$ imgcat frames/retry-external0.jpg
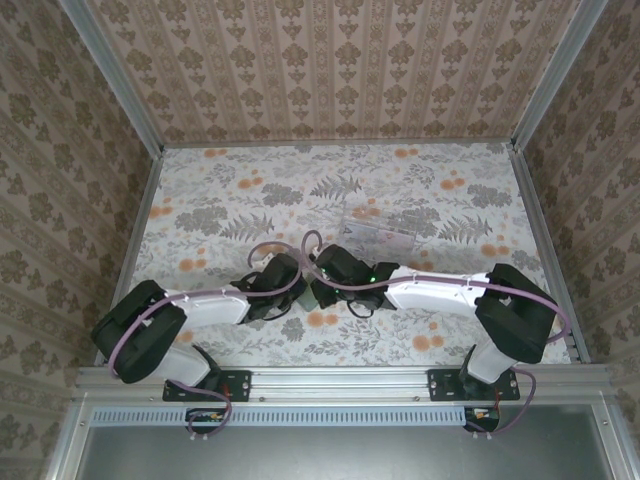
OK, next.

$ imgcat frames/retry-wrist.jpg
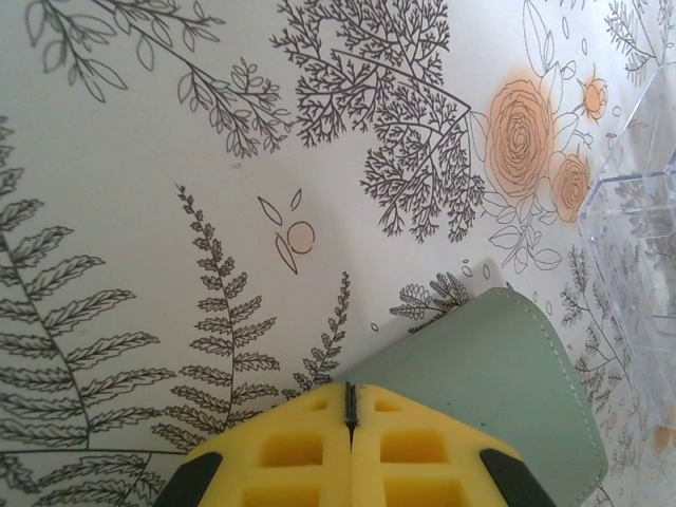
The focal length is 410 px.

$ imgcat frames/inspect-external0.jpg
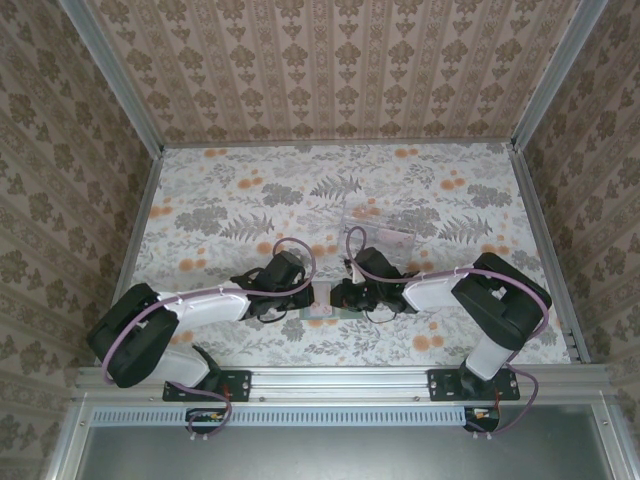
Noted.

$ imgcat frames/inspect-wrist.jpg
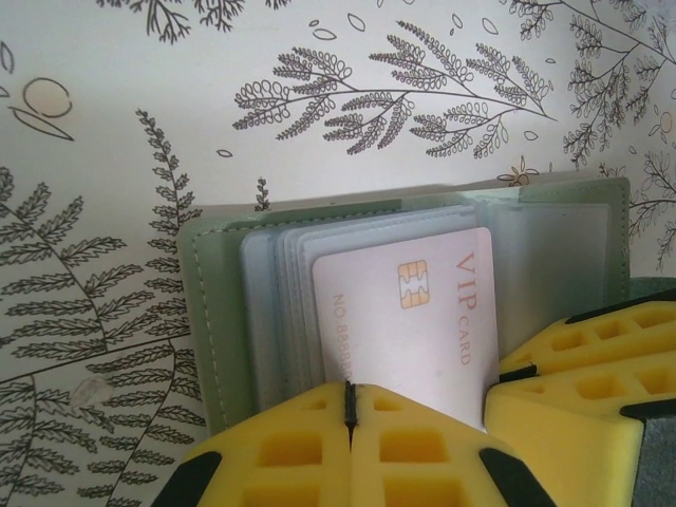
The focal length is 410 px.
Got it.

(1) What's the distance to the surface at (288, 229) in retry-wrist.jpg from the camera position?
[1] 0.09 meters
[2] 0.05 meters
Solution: [1]
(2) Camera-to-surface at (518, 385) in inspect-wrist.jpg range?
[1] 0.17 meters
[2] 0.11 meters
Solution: [2]
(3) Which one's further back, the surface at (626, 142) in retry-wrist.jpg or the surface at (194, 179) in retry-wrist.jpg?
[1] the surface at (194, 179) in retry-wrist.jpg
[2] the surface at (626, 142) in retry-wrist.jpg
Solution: [2]
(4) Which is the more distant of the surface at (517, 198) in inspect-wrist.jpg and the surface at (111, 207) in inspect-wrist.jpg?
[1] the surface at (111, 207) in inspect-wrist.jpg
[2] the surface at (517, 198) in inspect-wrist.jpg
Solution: [2]
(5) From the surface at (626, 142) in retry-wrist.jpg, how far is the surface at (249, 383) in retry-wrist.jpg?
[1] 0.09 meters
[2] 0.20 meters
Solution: [2]
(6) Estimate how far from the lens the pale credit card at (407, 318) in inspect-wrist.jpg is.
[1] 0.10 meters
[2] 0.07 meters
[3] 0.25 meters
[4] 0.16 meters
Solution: [1]
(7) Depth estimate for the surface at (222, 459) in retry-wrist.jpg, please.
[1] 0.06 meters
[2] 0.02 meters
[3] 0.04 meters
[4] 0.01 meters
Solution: [1]
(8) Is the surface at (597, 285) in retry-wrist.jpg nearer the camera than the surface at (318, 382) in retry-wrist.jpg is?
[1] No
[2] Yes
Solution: [1]
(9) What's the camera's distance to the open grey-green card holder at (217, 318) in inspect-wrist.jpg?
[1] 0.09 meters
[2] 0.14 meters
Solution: [1]
